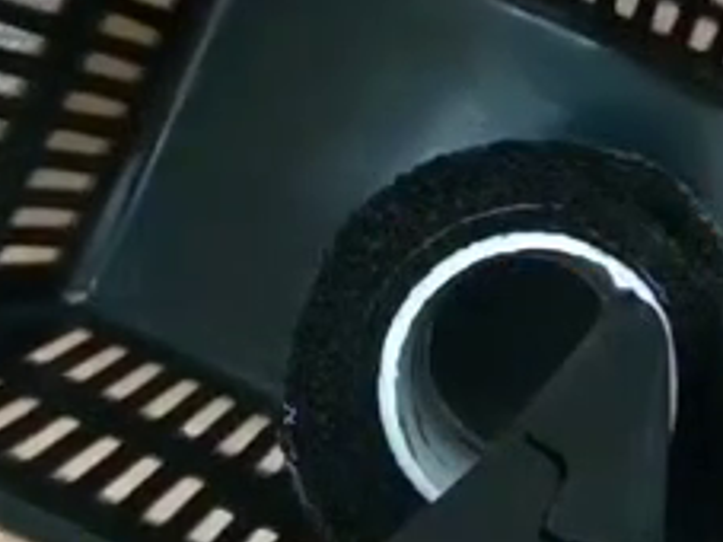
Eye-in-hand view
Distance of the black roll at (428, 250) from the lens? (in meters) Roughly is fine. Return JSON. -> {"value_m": 0.11}
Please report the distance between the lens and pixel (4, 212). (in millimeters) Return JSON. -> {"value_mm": 184}
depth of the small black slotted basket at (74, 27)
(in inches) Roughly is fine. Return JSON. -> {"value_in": 7}
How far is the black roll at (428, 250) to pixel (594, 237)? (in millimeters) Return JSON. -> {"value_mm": 18}
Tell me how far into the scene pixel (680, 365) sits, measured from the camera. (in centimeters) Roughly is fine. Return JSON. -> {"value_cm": 10}
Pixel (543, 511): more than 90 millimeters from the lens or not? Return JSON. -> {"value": false}
